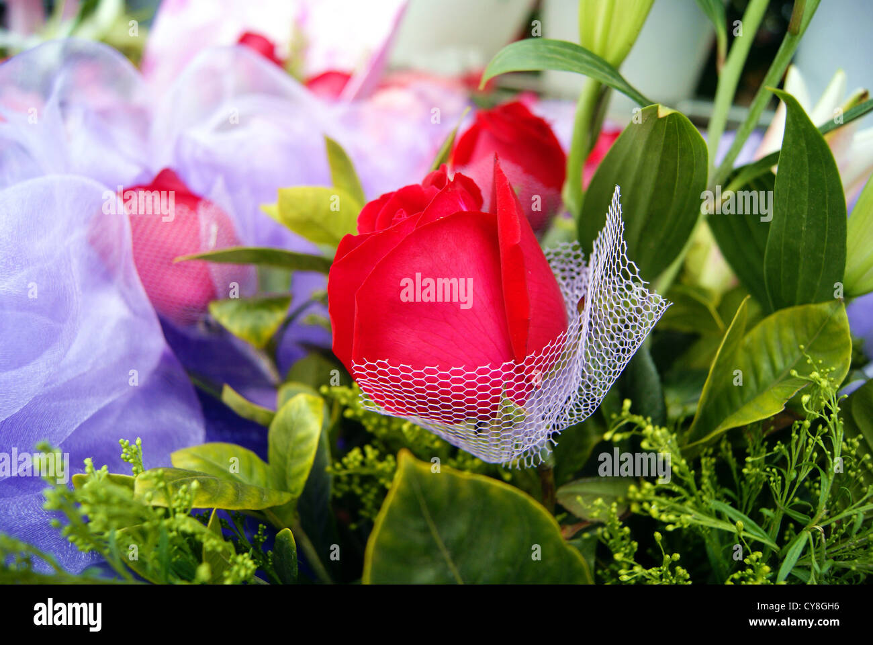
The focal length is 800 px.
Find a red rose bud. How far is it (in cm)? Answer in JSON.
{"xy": [445, 299], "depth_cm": 15.9}
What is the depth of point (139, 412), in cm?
21.2
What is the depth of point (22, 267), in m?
0.193
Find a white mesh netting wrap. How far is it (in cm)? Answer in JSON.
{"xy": [544, 375], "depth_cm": 17.3}
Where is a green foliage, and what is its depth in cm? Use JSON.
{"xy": [804, 218], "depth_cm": 19.1}
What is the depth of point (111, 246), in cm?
21.6
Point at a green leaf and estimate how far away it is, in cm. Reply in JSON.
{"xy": [465, 533], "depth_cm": 15.1}
